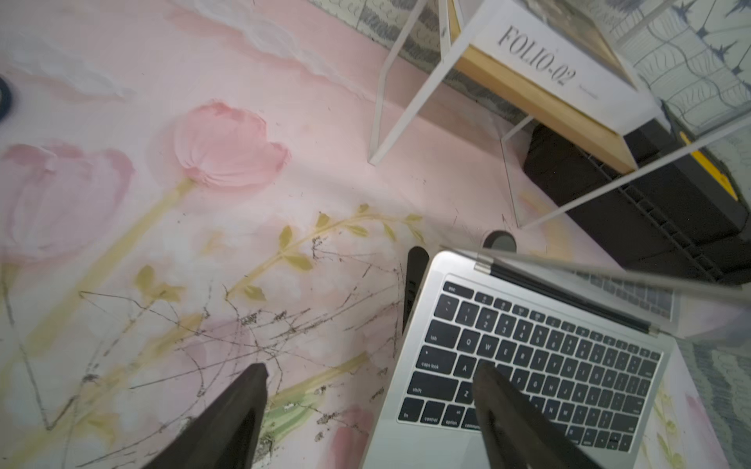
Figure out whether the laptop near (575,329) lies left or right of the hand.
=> right
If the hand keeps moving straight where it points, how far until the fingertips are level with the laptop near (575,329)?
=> 103 millimetres
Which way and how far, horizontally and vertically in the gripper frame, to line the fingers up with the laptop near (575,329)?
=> right: 176 millimetres; down: 87 millimetres
